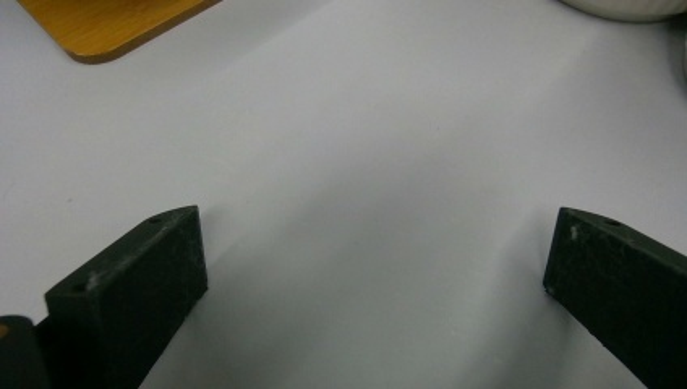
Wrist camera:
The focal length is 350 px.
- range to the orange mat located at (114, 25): 5 in
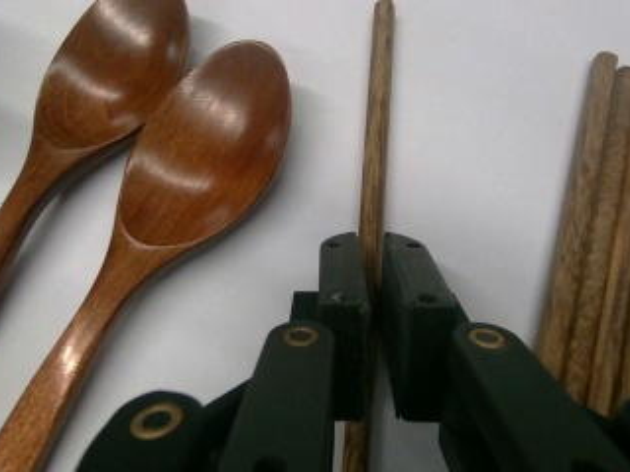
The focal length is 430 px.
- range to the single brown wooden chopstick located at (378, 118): 5 in
